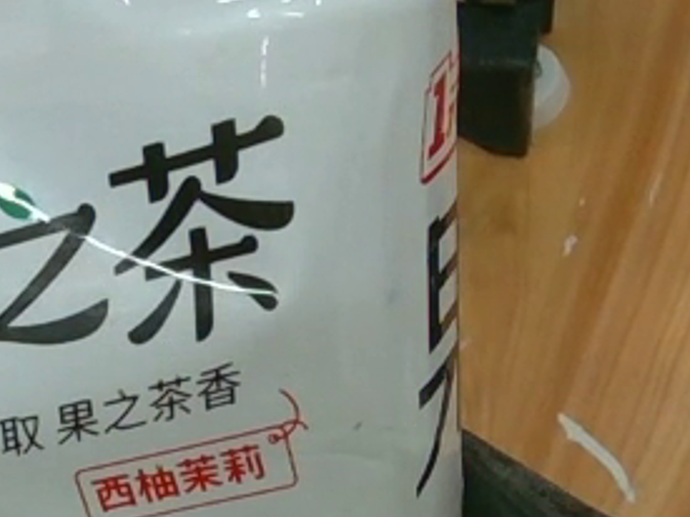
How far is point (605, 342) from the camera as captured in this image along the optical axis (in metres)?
0.356

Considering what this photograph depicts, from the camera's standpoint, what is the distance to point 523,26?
318 mm

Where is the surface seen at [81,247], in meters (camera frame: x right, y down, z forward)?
(-0.024, -0.001, 0.097)

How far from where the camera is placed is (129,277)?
9.7 centimetres

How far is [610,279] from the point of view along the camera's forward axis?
36.4 centimetres

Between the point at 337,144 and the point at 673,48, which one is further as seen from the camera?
the point at 673,48

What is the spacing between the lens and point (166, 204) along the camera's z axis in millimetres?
97

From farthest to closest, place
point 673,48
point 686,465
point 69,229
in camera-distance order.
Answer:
point 673,48 > point 686,465 > point 69,229

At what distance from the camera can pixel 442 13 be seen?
0.338 ft

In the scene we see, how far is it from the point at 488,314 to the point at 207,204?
28.3cm

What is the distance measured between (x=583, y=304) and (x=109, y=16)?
290 mm

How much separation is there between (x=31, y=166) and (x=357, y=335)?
3.4 cm

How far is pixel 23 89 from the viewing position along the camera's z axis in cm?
9.3

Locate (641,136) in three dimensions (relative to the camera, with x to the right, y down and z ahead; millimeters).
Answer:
(94, -39, 383)

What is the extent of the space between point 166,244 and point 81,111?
14 millimetres

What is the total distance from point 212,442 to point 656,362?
26.7 cm

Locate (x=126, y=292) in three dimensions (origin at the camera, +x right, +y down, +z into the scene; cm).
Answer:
(-2.0, 0.3, 9.8)

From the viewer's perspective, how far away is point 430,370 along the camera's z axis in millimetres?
110

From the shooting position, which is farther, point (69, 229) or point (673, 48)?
point (673, 48)

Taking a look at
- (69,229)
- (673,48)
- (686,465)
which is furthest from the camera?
(673,48)

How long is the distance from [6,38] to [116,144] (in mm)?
13

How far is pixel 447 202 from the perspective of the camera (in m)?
0.108
